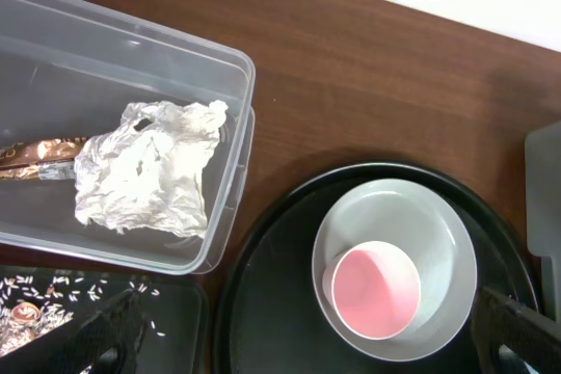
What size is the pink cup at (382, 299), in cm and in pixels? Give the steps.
Real size ≈ 9.7 cm
Edge pixels: (350, 249), (402, 331)
Apparent size = √((402 − 350)² + (331 − 249)²) = 97 px
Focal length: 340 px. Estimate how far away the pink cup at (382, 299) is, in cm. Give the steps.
Depth = focal length × real size / apparent size = 340 × 9.7 / 97 = 34.0 cm
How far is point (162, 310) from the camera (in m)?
0.314
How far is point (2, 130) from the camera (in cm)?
31.8
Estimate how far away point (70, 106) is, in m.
0.336
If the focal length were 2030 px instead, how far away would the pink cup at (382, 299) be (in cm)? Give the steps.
Depth = focal length × real size / apparent size = 2030 × 9.7 / 97 = 203.0 cm
